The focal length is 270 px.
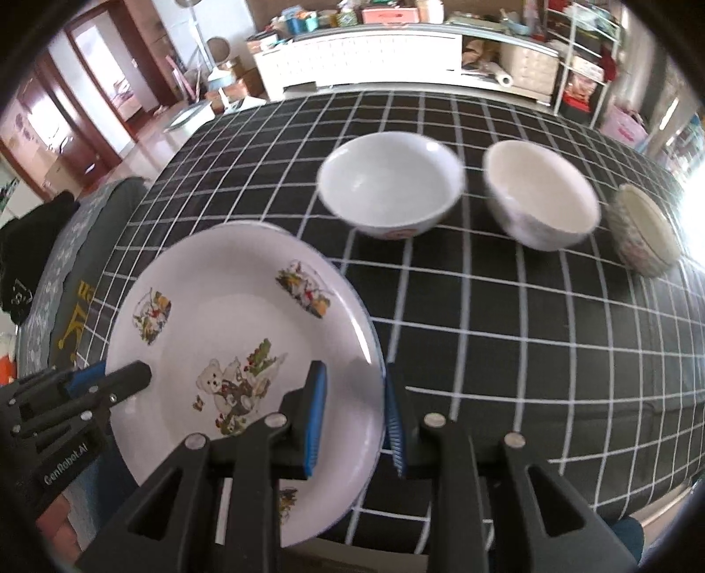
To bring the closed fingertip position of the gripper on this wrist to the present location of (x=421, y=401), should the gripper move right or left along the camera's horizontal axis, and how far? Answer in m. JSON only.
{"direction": "right", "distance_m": 0.045}

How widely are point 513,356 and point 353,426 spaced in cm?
13.8

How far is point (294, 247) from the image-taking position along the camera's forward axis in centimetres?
13.1

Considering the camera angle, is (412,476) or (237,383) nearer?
(412,476)

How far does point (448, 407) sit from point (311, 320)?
11.4cm

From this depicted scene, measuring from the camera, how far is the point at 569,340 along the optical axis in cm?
16.9

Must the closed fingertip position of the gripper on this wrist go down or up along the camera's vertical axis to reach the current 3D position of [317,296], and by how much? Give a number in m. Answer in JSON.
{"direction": "up", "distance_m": 0.038}

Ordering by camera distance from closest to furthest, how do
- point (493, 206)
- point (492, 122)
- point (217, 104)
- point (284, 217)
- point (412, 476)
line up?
point (412, 476)
point (493, 206)
point (284, 217)
point (492, 122)
point (217, 104)

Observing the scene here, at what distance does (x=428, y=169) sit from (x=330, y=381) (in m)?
0.191

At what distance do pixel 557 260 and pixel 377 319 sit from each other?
0.587ft

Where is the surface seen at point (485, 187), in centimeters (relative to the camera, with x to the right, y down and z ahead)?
(13.7, -11.7, 24.1)

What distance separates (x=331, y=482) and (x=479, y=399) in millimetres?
121

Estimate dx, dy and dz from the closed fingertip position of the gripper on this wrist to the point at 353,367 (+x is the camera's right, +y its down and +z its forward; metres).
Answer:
(-0.002, -0.007, -0.015)

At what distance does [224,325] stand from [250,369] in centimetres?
3.1

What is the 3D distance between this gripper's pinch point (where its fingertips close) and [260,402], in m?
0.057

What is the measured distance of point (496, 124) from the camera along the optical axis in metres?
0.289

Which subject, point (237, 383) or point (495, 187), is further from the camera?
point (495, 187)

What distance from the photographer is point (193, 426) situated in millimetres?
130

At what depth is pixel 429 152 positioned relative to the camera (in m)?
0.203

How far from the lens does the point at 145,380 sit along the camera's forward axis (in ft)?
0.424

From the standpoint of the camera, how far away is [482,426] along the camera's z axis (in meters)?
0.158

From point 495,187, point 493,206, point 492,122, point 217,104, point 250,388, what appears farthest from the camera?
point 217,104

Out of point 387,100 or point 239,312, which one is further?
point 387,100

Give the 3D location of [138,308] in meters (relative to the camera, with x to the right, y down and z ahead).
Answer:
(-0.141, 0.006, 0.133)

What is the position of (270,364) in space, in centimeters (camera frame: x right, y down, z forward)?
(-4.6, 3.5, 13.8)

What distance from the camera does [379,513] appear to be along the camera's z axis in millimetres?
142

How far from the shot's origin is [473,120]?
29.6cm
